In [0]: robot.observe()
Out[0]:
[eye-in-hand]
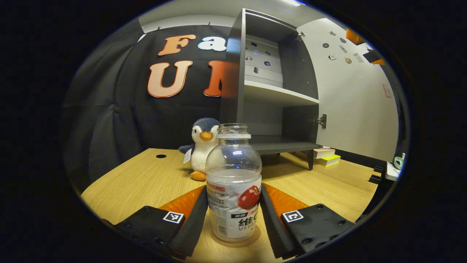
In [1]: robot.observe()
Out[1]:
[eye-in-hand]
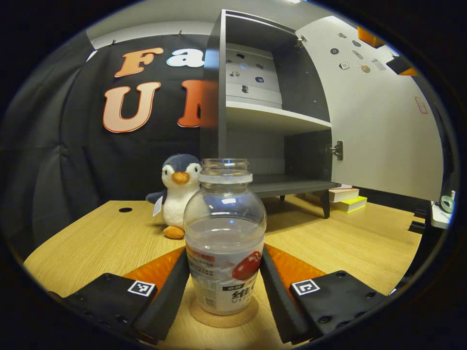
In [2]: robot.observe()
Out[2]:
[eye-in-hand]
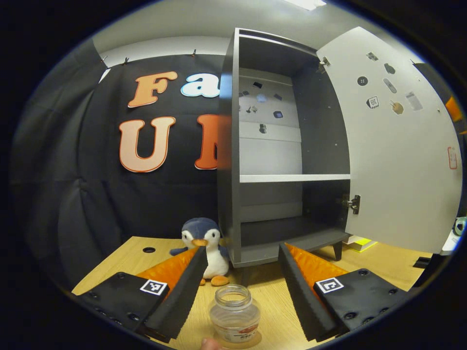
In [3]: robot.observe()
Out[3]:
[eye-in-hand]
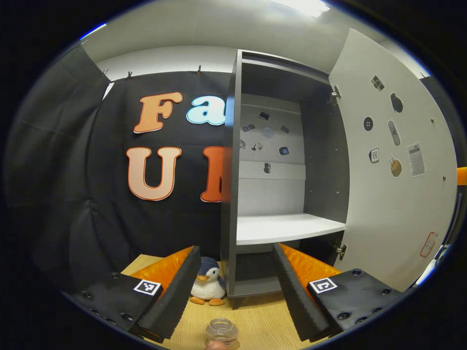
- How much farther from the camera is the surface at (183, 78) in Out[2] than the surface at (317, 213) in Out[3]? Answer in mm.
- 202 millimeters.
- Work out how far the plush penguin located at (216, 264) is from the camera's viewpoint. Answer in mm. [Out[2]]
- 350 millimeters.
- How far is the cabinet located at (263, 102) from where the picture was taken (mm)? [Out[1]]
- 596 millimeters.
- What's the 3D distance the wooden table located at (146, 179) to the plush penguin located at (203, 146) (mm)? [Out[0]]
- 248 millimeters.
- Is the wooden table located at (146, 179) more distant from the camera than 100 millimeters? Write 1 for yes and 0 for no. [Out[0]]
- 1
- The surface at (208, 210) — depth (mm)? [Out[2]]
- 709 millimeters.
